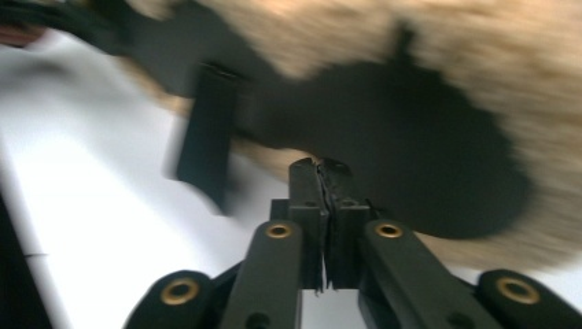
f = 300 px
Operator: The point at (305, 150) — depth? Answer in inches. A rough figure will do.
Robot: 6
Operator: From where the camera is, is the point at (290, 243) the more distant one compared to the point at (147, 277)?
Robot: No
Operator: Find the difference in distance from the camera, the point at (317, 263) versus the point at (293, 274). Answer in inches. A rough figure will do.
Robot: 1
Operator: What's the z-distance of the point at (489, 250) from the camera? Answer in inches. A rough figure will do.
Robot: 4
